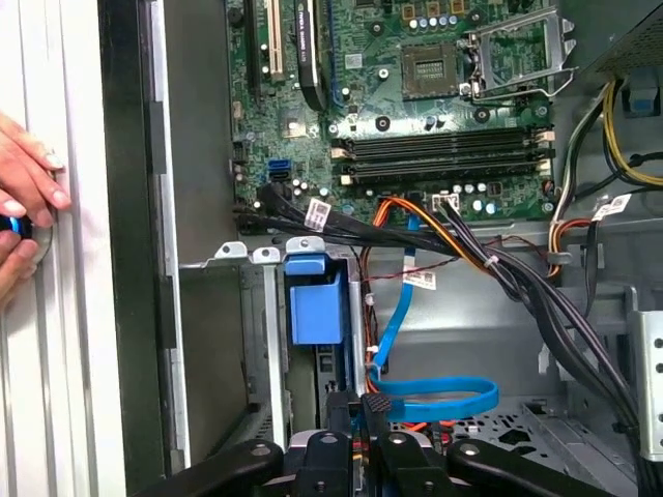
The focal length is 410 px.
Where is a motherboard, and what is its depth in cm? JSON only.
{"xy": [357, 109], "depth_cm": 32.0}
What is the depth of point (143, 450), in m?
0.17
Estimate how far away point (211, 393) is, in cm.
24.9
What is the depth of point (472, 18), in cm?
31.0
